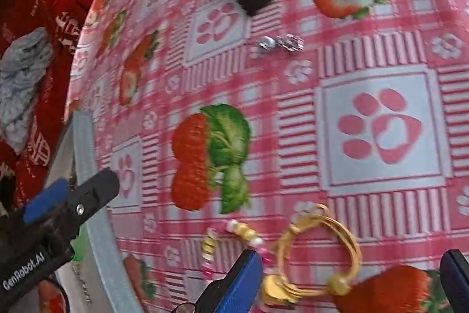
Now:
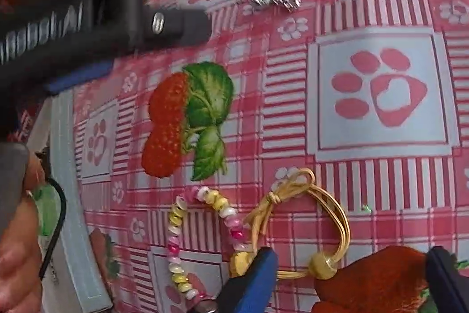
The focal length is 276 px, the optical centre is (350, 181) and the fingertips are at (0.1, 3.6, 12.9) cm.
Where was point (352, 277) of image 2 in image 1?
[364, 292]
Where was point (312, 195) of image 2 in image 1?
[327, 225]
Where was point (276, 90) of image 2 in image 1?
[289, 132]
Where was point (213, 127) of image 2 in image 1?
[235, 166]
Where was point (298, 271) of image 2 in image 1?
[318, 289]
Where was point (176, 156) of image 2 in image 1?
[203, 192]
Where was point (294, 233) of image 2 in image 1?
[313, 257]
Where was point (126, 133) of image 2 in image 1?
[152, 169]
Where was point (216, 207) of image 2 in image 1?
[245, 237]
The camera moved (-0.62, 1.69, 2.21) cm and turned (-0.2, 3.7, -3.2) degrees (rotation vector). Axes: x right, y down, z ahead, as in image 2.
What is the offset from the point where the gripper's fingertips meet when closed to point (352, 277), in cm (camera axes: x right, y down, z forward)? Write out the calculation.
Same point in image 1: (364, 292)
Lens distortion: too large to triangulate
Depth by eye ~ 12.9 cm
Right of the camera = (x - centre x) * depth / focal length = (352 - 350) * 12.9 / 276 = 0.1 cm
Down from the camera = (y - centre y) * depth / focal length = (277 - 181) * 12.9 / 276 = 4.5 cm
From the fingertips = (right, down, depth) - fingertips = (0.1, 4.5, 12.9) - (0.1, 3.6, 12.9) = (0.0, 0.9, 0.0) cm
Between the fingers? yes
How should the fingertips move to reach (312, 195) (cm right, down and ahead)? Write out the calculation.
Same point in image 1: (327, 225)
Lens distortion: small
With the camera's turn undone = (327, 225) rotated by (0.2, -3.7, 3.2) degrees = (307, 222)
Parallax in y = 222 - 195 = 27 px
Pixels from centre = 222 - 181 = 41 px
Depth = (focal length * move down - pixels from centre * move ahead) / parallax = (276 * 1.69 - 41 * 2.21) / 27 = (466.44 - 90.61) / 27 = 375.83 / 27 = 13.9 cm
Right of the camera = (x - centre x) * depth / focal length = (312 - 350) * 13.9 / 276 = -1.9 cm
Down from the camera = (y - centre y) * depth / focal length = (195 - 181) * 13.9 / 276 = 0.7 cm
From the fingertips = (right, down, depth) - fingertips = (-1.9, 0.7, 13.9) - (0.1, 3.6, 12.9) = (-2.0, -2.9, 1.0) cm
Between the fingers? no
